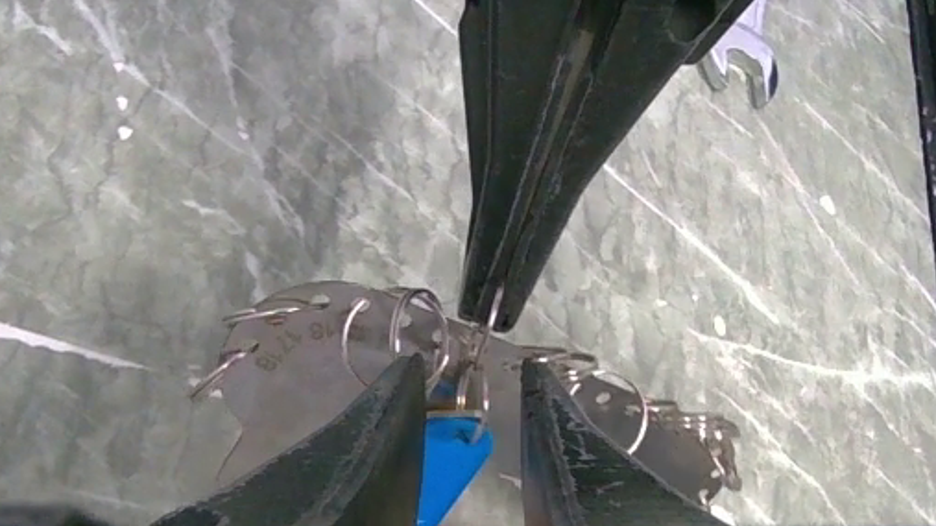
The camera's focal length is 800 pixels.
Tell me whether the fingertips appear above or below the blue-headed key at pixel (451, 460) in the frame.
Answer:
The fingertips appear above the blue-headed key at pixel (451, 460) in the frame.
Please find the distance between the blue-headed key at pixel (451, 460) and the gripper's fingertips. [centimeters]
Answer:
The fingertips are 3.8 cm from the blue-headed key at pixel (451, 460).
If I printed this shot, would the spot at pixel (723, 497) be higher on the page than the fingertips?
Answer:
No.
